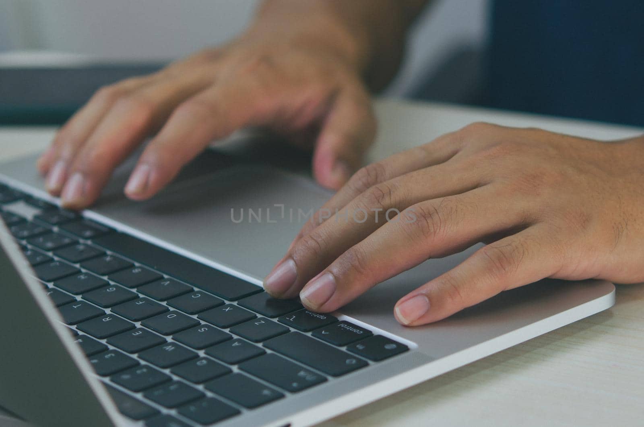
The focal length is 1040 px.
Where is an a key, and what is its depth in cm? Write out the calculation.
Location: (178, 266)
Edge pixels: (100, 237), (260, 291)
Span in pixels = √((260 - 100)² + (291 - 237)²) = 169 px
Physical span ≈ 7.0 cm
Depth = focal length × physical span / span in pixels = 1040 × 7.0 / 169 = 43.1 cm
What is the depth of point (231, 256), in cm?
43.7
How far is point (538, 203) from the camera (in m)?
0.414
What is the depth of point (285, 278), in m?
0.401
